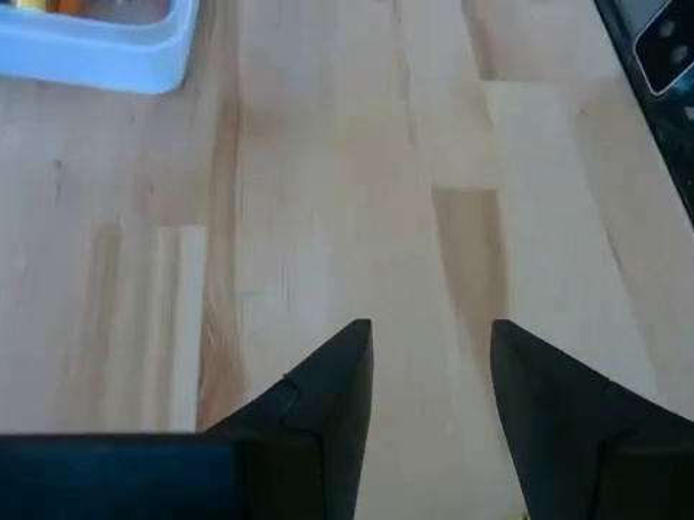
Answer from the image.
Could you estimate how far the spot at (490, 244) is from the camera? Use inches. 8.0
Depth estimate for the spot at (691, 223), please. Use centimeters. 22.3
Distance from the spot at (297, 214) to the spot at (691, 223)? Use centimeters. 19.9
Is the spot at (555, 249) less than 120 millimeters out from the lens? No
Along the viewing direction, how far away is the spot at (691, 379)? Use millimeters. 183
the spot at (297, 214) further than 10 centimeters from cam Yes
